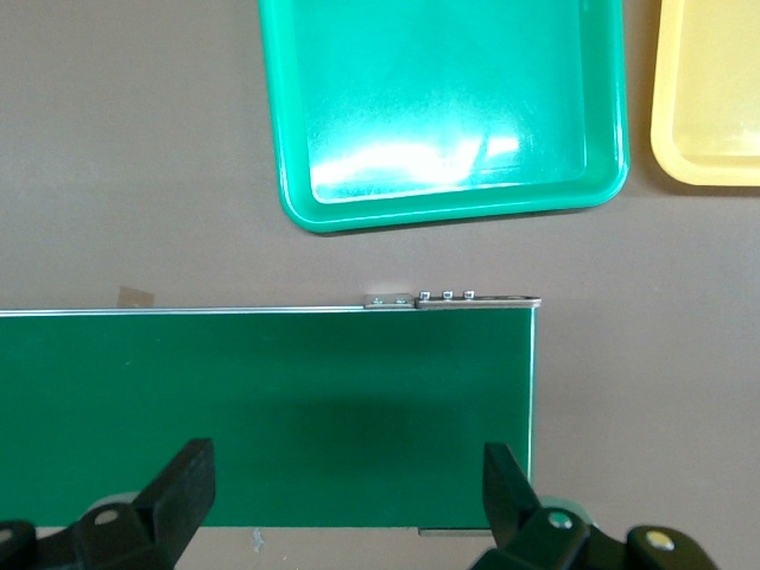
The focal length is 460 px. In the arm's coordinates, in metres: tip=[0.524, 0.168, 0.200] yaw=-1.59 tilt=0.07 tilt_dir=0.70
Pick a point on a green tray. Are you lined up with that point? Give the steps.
Green tray: pixel (420, 109)
Where the gripper would land: (373, 365)
Gap right in the image ≈ 0.035 m
Gap up in the image ≈ 0.182 m
Image right, in the arm's axes = (cos(yaw), sin(yaw)) = (cos(-1.59), sin(-1.59)) = (-0.019, -1.000)
Image up, in the arm's axes = (-sin(yaw), cos(yaw)) = (1.000, -0.019)
Move = gap right * image right + gap up * image up = 0.035 * (-0.019, -1.000) + 0.182 * (1.000, -0.019) = (0.181, -0.038) m
Target = tip + move = (0.524, 0.168) + (0.181, -0.038) = (0.705, 0.130) m
Length of the move = sqrt(0.181^2 + (-0.038)^2) = 0.185 m
Lined up (within 0.02 m)? 0.185 >= 0.02, so no
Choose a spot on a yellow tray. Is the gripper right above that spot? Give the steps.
Yellow tray: pixel (705, 112)
Where the gripper would land: (373, 365)
Gap right in the image ≈ 0.247 m
Gap up in the image ≈ 0.175 m
Image right, in the arm's axes = (cos(yaw), sin(yaw)) = (cos(-1.59), sin(-1.59)) = (-0.019, -1.000)
Image up, in the arm's axes = (-sin(yaw), cos(yaw)) = (1.000, -0.019)
Move = gap right * image right + gap up * image up = 0.247 * (-0.019, -1.000) + 0.175 * (1.000, -0.019) = (0.170, -0.250) m
Target = tip + move = (0.524, 0.168) + (0.170, -0.250) = (0.694, -0.082) m
Length of the move = sqrt(0.170^2 + (-0.250)^2) = 0.302 m
Lined up (within 0.02 m)? 0.302 >= 0.02, so no
